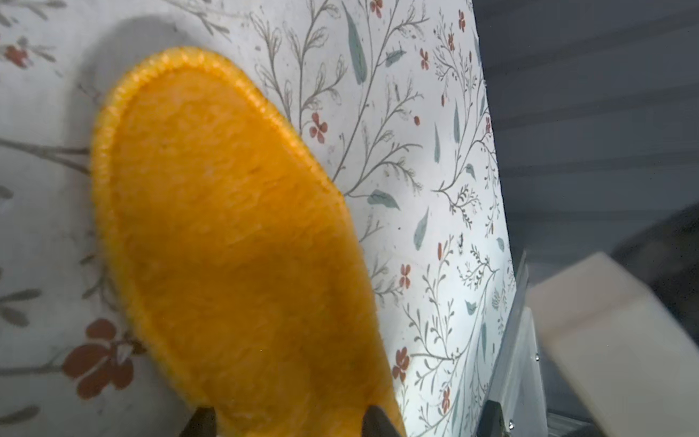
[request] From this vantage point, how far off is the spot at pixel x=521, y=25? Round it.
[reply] around 39 cm
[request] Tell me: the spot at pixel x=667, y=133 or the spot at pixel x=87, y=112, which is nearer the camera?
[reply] the spot at pixel x=87, y=112
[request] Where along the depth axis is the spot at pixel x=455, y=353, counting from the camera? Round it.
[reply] around 28 cm
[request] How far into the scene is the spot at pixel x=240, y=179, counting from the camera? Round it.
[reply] around 11 cm
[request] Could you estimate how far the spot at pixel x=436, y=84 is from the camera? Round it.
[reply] around 26 cm
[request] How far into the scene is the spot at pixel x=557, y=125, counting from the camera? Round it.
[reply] around 42 cm
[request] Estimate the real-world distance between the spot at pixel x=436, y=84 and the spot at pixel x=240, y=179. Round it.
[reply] around 19 cm
